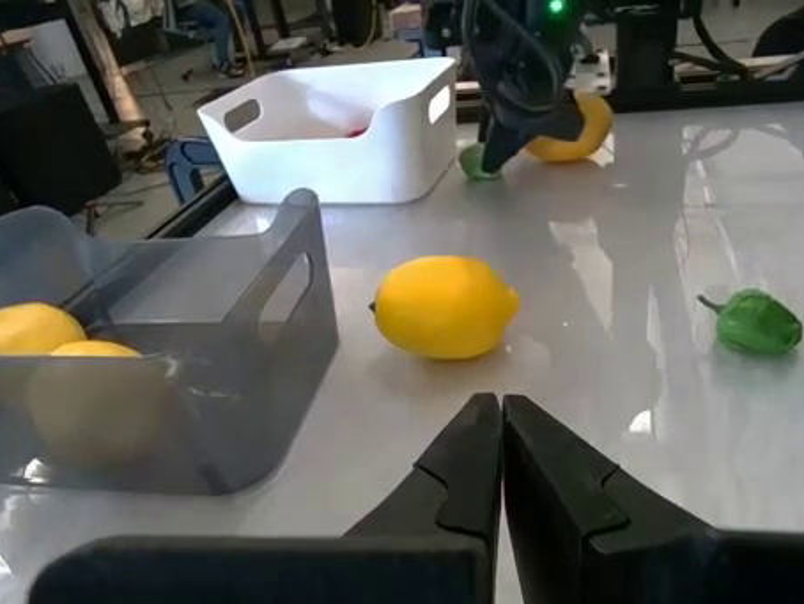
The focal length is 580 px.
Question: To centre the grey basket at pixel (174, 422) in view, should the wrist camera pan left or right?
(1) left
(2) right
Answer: 1

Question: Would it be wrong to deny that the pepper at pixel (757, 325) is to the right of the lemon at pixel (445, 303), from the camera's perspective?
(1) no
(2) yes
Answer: 2

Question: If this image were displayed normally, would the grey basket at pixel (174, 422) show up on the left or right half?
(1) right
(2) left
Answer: 2

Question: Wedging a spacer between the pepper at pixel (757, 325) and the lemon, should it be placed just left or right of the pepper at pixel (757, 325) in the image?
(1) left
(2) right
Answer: 1

